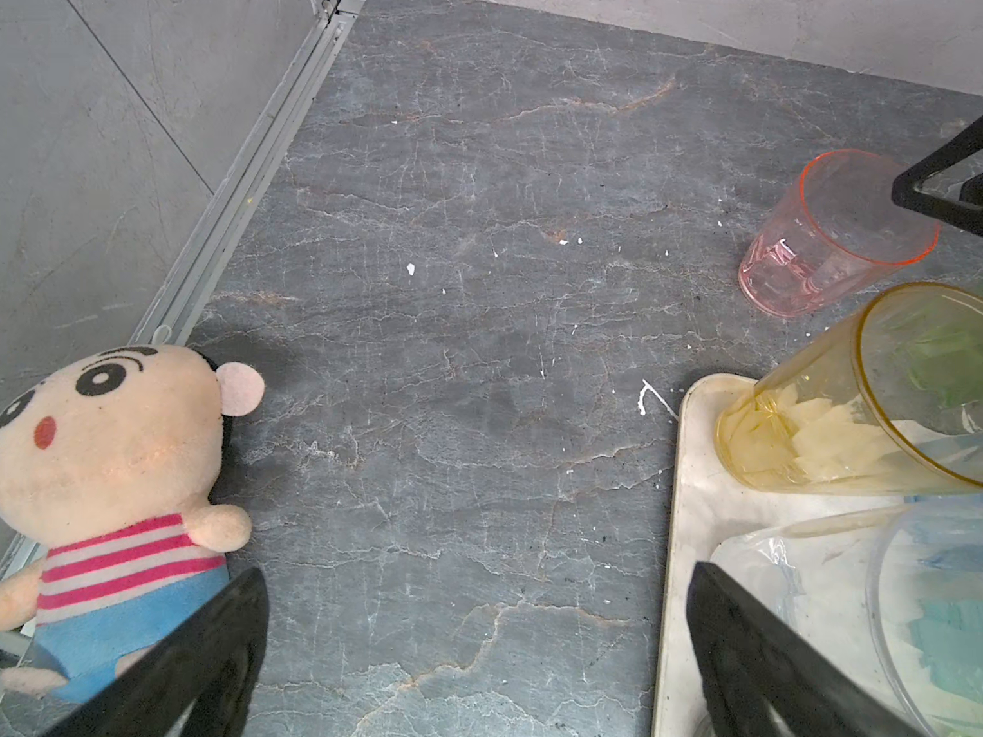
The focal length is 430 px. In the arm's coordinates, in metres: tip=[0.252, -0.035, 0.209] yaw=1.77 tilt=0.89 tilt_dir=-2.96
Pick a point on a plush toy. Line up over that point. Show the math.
Plush toy: pixel (92, 467)
Spot straight below the gripper: (474, 574)
Error right in the image ≈ -0.190 m
Error up in the image ≈ 0.046 m
Image right, in the arm's axes = (cos(yaw), sin(yaw)) = (cos(1.77), sin(1.77)) = (-0.198, 0.980)
Image up, in the arm's axes = (-sin(yaw), cos(yaw)) = (-0.980, -0.198)
Move = error right × image right + error up × image up = -0.190 × (-0.198, 0.980) + 0.046 × (-0.980, -0.198) = (-0.007, -0.195) m
Target = tip + move = (0.252, -0.035) + (-0.007, -0.195) = (0.245, -0.230) m
Distance to move = √((-0.007)² + (-0.195)²) = 0.195 m
Lined up before moving (within 0.02 m)? 0.195 ≥ 0.02, so no
